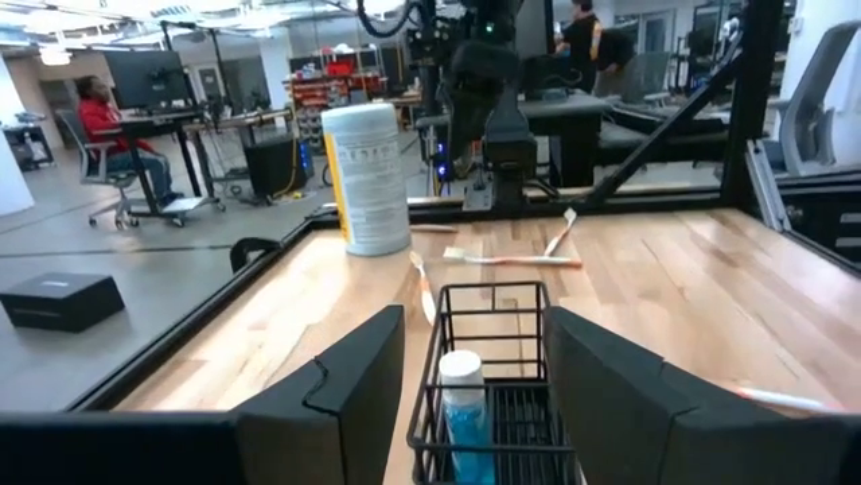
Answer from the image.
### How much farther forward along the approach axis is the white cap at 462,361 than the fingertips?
0.11 meters.

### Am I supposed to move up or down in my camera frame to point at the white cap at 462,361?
Down.

